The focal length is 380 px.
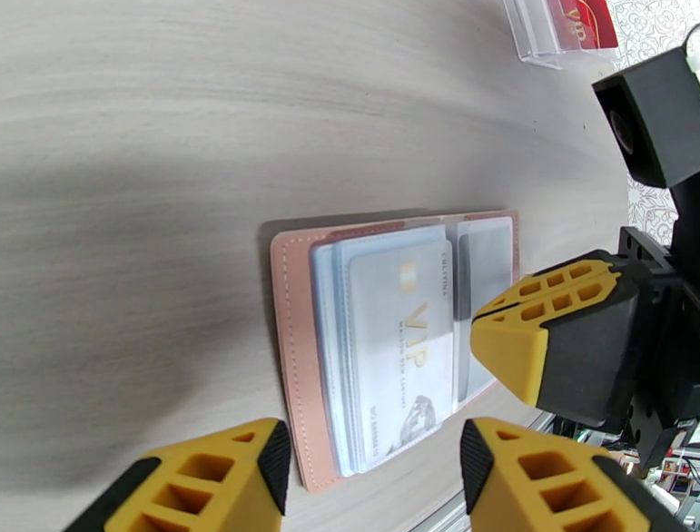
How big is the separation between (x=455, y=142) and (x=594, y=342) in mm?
118

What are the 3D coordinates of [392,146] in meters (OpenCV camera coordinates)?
(0.017, -0.049, 0.152)

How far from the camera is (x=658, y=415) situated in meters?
0.093

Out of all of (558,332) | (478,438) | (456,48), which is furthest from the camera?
(456,48)

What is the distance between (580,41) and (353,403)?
28.6 centimetres

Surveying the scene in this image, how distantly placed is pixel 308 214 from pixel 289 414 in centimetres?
7.1

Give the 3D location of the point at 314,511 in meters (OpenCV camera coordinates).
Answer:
(-0.016, 0.107, 0.140)

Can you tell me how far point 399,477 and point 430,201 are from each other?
0.458 feet

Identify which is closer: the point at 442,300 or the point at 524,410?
the point at 442,300

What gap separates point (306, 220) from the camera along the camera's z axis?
0.129 m

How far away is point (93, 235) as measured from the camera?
84 mm

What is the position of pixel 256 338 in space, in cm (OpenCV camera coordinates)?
(-3.0, 2.3, 12.0)

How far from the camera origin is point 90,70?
0.248 ft

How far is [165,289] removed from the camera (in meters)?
0.099

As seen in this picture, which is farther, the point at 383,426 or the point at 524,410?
the point at 524,410

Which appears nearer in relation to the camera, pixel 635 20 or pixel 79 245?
pixel 79 245

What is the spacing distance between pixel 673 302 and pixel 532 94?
20.4cm

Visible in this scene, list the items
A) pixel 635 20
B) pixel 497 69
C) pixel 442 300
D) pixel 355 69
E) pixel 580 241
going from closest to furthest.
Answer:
1. pixel 355 69
2. pixel 442 300
3. pixel 497 69
4. pixel 580 241
5. pixel 635 20

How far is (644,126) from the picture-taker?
8.6 centimetres

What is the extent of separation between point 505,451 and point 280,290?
0.080 meters

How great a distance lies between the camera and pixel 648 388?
10.6cm

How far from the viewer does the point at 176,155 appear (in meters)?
0.098

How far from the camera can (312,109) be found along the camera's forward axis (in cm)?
12.6
